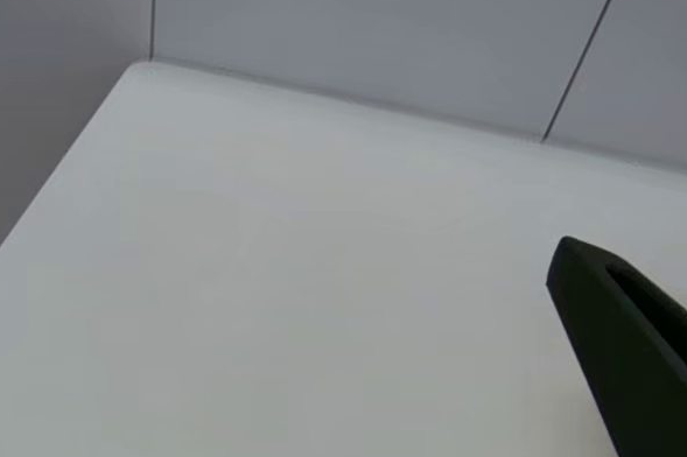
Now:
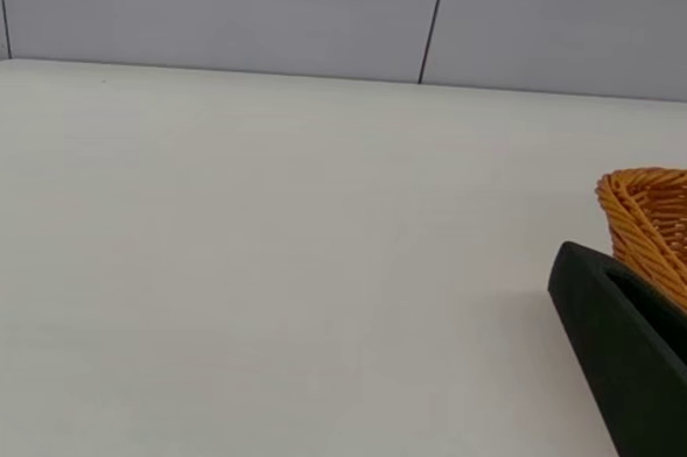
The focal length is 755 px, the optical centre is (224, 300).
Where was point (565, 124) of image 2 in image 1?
[686, 206]
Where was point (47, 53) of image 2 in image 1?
[186, 59]
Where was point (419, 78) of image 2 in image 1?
[545, 134]
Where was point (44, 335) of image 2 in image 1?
[152, 368]
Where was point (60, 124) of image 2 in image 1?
[189, 142]
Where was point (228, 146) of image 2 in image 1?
[343, 188]
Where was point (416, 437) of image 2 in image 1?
out of view
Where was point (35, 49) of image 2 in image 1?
[177, 52]
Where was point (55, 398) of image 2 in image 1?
[155, 433]
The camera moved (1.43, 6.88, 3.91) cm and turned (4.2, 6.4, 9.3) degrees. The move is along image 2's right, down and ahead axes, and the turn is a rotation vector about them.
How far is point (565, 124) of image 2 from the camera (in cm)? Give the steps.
Match in image 1: (686, 206)
Lens distortion: small
Without the rotation = (686, 206) rotated by (-4.2, -6.4, -9.3) degrees = (559, 203)
Disparity in y = 203 − 124 = 79 px
Pixels from centre = 203 − 300 = -97 px
Depth = (focal length × move down − pixels from centre × move ahead) ÷ disparity = (755 × 6.88 − (-97) × 3.91) ÷ 79 = (5194.4 − (-379.27)) ÷ 79 = 5573.67 ÷ 79 = 70.6 cm
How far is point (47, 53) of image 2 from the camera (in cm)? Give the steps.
Match in image 1: (186, 59)
Lens distortion: small
Without the rotation = (186, 59) rotated by (-4.2, -6.4, -9.3) degrees = (69, 131)
Disparity in y = 131 − 53 = 78 px
Pixels from centre = 131 − 300 = -169 px
Depth = (focal length × move down − pixels from centre × move ahead) ÷ disparity = (755 × 6.88 − (-169) × 3.91) ÷ 78 = (5194.4 − (-660.79)) ÷ 78 = 5855.19 ÷ 78 = 75.1 cm
